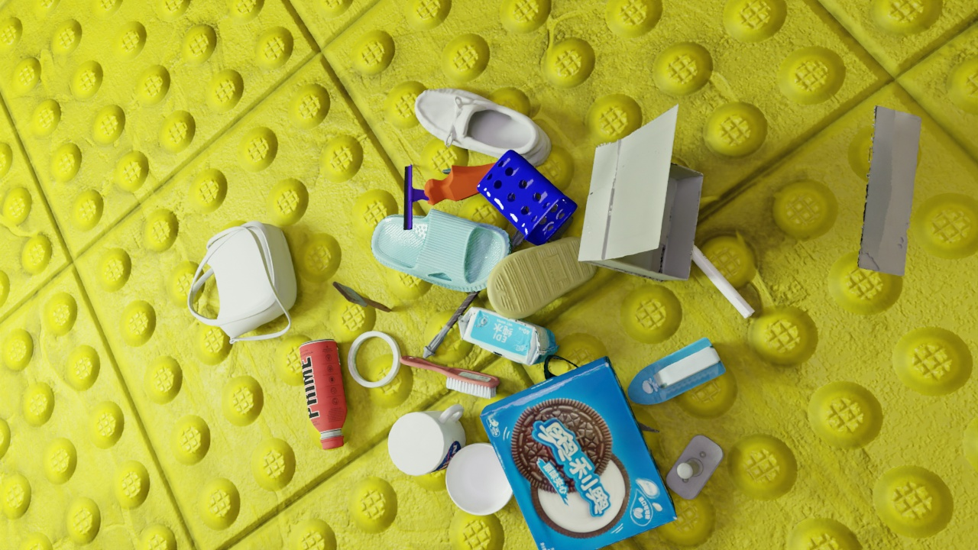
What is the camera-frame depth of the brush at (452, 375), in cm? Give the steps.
Edges: (400, 362), (498, 386)
Real span parallel to the image plane ≈ 15.8 cm
Span in pixels = √((498 − 400)² + (386 − 362)²) = 101 px
Focal length ≈ 700 px
Distance = focal length × real span / span in pixels = 700 × 15.8 / 101 = 109.5 cm
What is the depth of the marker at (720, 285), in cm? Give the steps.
Edges: (692, 250), (751, 316)
Real span parallel to the image plane ≈ 12.7 cm
Span in pixels = √((751 − 692)² + (316 − 250)²) = 89 px
Distance = focal length × real span / span in pixels = 700 × 12.7 / 89 = 99.9 cm
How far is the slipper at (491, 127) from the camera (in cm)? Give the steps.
Edges: (414, 107), (550, 142)
Real span parallel to the image plane ≈ 22.8 cm
Span in pixels = √((550 − 414)² + (142 − 107)²) = 140 px
Distance = focal length × real span / span in pixels = 700 × 22.8 / 140 = 114.0 cm
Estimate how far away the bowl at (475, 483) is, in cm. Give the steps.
Edges: (464, 446), (494, 513)
Real span parallel to the image plane ≈ 11.0 cm
Span in pixels = √((494 − 464)² + (513 − 446)²) = 73 px
Distance = focal length × real span / span in pixels = 700 × 11.0 / 73 = 105.5 cm
